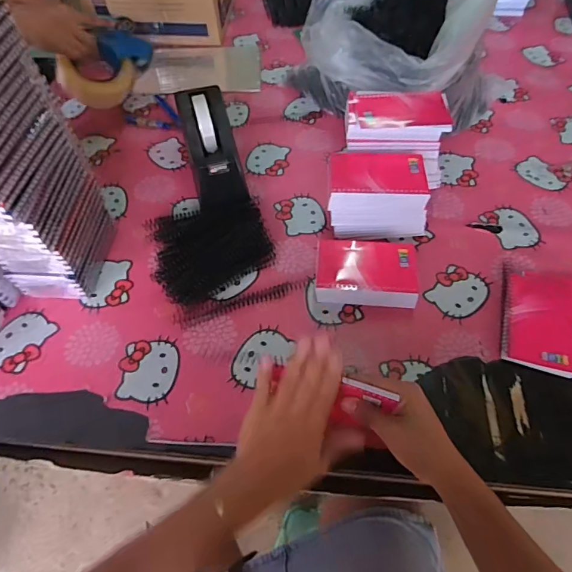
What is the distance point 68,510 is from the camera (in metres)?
1.278

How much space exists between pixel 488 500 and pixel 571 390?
212 millimetres

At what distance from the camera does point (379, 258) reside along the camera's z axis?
0.579 meters

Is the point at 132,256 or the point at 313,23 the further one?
the point at 313,23

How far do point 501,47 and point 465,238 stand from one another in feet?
1.957

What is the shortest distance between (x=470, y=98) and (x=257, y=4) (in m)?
0.627

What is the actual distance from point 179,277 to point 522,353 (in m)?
0.452

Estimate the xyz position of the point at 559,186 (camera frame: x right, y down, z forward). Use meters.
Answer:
(0.453, -0.166, 0.694)

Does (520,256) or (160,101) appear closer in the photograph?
(520,256)

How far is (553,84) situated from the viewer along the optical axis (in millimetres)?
859

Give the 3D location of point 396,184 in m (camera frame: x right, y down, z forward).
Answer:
(0.148, -0.137, 0.570)

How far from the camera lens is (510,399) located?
1.677 feet

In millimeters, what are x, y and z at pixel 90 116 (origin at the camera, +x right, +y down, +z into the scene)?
(-376, -328, 831)

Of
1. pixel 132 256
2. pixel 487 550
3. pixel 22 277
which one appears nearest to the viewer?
pixel 487 550

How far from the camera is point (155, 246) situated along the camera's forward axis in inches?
25.11

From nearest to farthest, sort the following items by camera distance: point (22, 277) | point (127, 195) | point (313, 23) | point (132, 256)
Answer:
point (22, 277) → point (132, 256) → point (127, 195) → point (313, 23)

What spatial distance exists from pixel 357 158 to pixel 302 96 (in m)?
0.331

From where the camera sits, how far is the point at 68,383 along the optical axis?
1.756 feet

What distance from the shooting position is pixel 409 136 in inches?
23.74

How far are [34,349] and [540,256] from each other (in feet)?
2.315

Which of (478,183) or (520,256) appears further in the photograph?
(478,183)

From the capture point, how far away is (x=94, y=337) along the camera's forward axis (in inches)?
22.55

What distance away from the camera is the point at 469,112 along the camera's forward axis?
0.779 m
